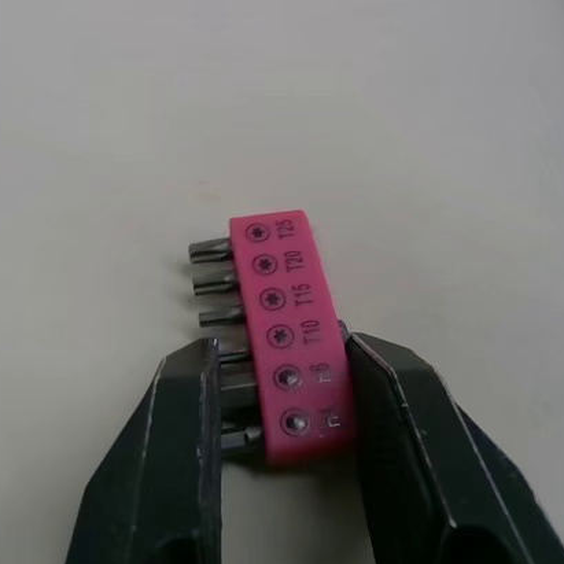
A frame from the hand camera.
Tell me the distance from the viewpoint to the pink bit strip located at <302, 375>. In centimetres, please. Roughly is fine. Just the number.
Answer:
9
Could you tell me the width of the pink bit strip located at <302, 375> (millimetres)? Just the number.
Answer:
15
